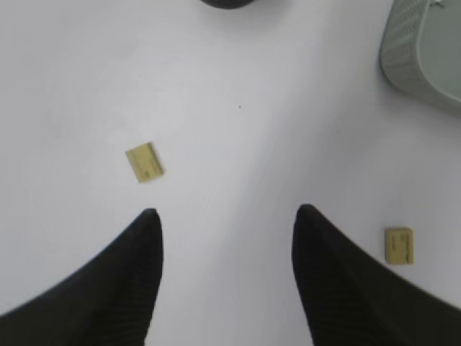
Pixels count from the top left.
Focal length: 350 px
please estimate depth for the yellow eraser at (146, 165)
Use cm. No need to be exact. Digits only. 31
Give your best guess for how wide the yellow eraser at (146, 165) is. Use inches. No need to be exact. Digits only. 1
